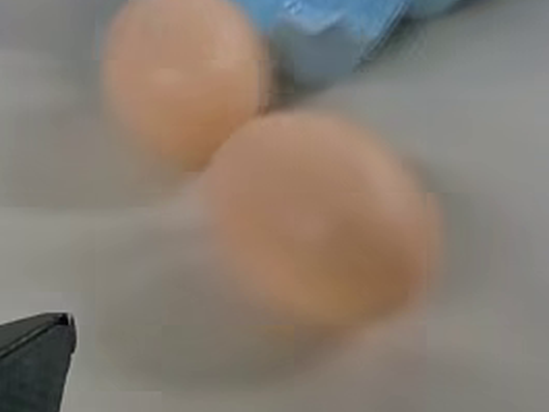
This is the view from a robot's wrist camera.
Camera-to-pixel (257, 9) range?
Answer:
About 8.8 inches from the camera.
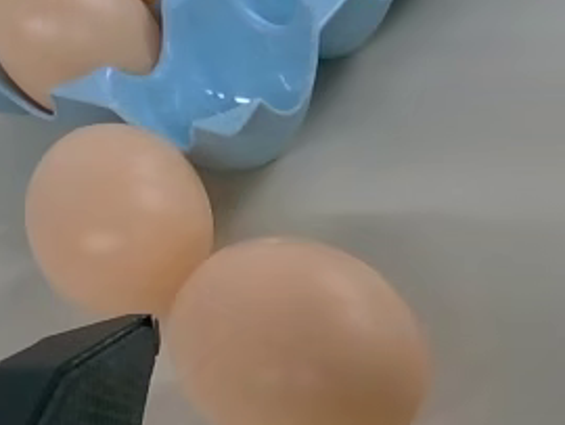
Camera-to-pixel (109, 283) range?
Answer:
About 7.1 inches from the camera.
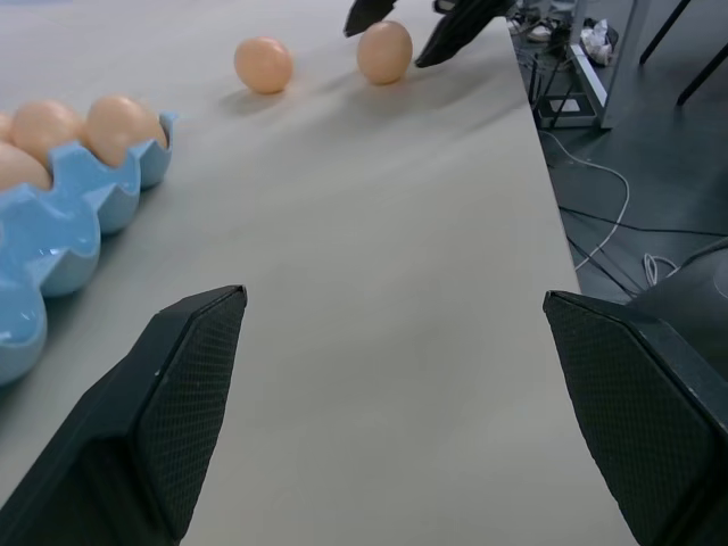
Camera-to-pixel (469, 26) range?
Answer:
About 12.0 inches from the camera.
